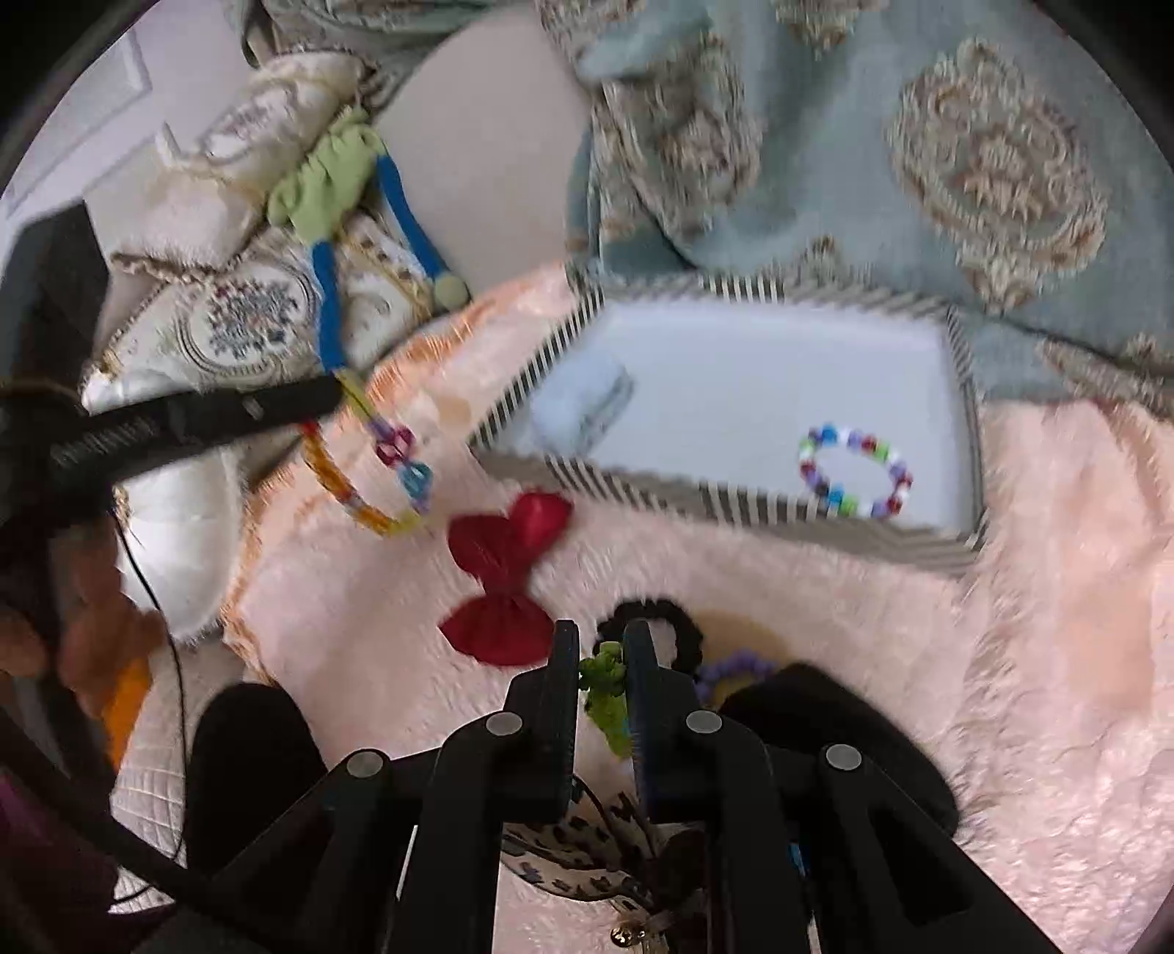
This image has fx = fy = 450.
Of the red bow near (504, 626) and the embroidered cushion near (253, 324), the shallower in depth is the red bow.
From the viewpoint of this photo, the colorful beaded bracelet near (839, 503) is 22.1 cm away.
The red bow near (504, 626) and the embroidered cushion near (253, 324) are 72.1 cm apart.
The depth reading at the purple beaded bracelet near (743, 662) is 19.1 cm.
